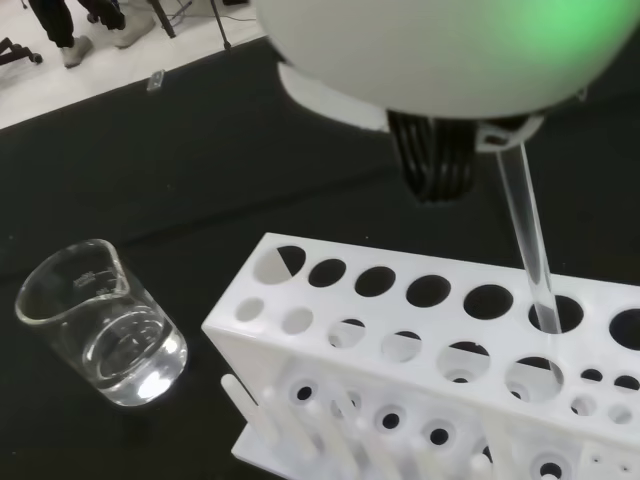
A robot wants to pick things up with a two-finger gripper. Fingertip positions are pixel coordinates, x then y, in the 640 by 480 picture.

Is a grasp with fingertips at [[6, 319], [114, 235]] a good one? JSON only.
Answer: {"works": false, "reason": "misses"}

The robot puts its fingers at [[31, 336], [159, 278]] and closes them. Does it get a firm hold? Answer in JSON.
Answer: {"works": true}

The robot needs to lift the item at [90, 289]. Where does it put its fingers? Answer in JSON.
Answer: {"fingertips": [[32, 358], [149, 263]]}

